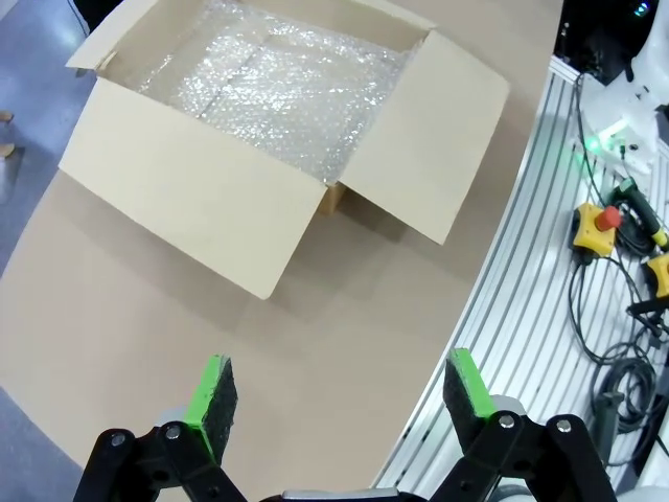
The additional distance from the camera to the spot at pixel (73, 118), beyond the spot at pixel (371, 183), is 113.5cm.
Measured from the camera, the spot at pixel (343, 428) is 40.5cm away.
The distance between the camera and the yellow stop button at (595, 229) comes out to 57.0cm.
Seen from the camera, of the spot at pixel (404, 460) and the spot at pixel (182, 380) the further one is the spot at pixel (404, 460).
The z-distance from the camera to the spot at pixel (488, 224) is 46.6cm.
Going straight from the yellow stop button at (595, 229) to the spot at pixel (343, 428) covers 54.8cm.
